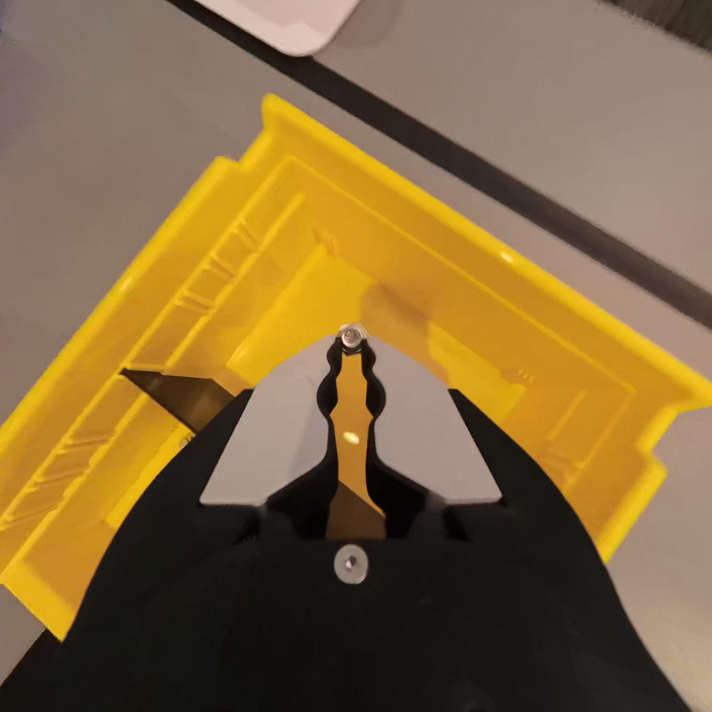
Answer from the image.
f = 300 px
| larger camera distance the point at (582, 280) or the point at (281, 190) | the point at (582, 280) |
| camera depth of the point at (583, 536) | 2.3 inches |
| straight-line distance the point at (659, 393) to the point at (281, 190) | 7.8 inches |
| the point at (256, 350) depth from viewpoint | 8.8 inches |
| the point at (659, 393) distance to camera | 4.7 inches |
